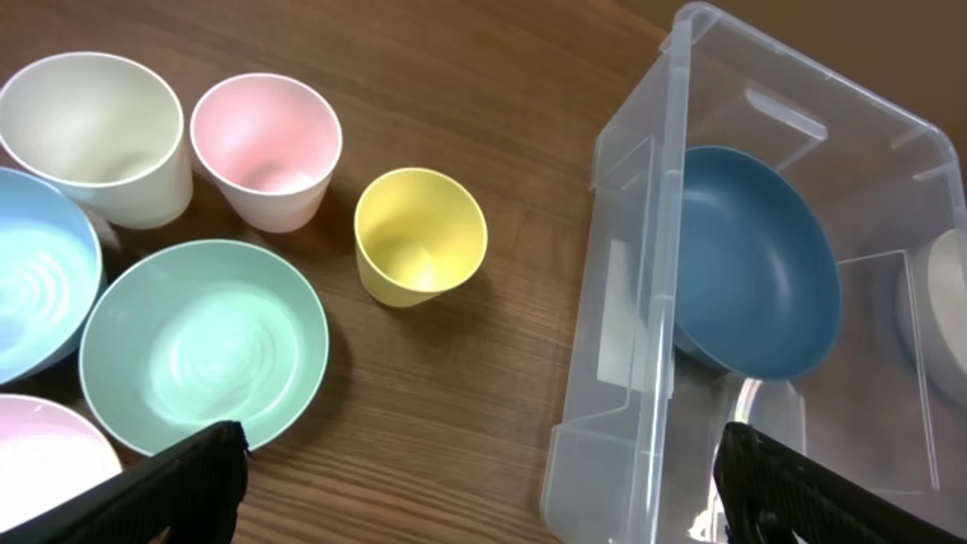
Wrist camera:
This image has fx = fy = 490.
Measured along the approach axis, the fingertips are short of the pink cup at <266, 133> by 0.251 m.
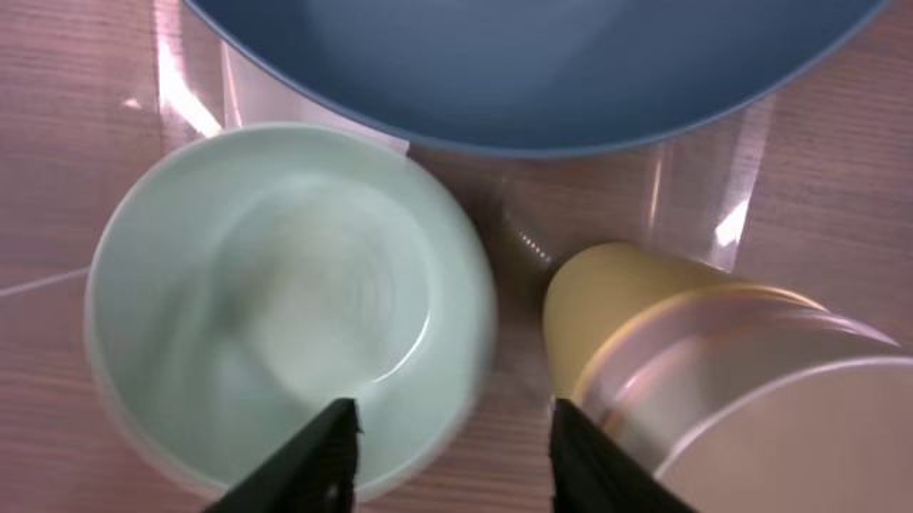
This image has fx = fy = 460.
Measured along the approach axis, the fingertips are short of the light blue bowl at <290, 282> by 0.095 m.
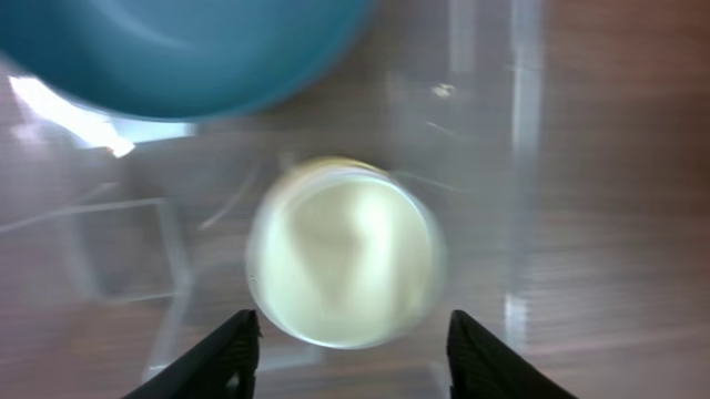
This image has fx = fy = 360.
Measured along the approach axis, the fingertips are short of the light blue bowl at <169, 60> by 0.152 m.
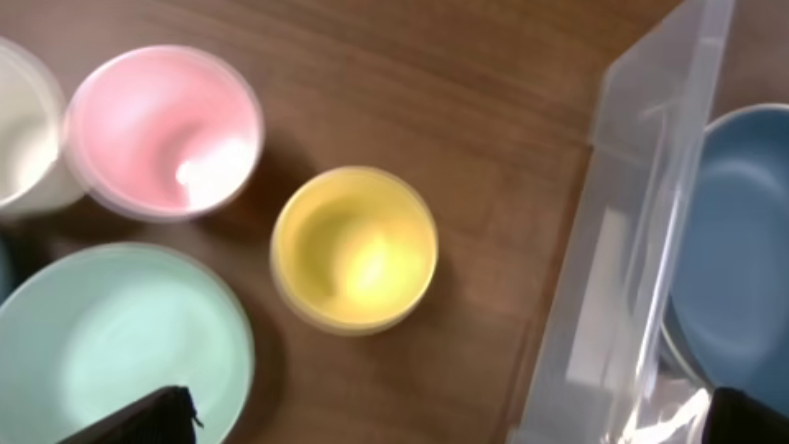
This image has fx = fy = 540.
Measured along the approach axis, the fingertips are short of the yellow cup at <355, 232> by 0.226 m.
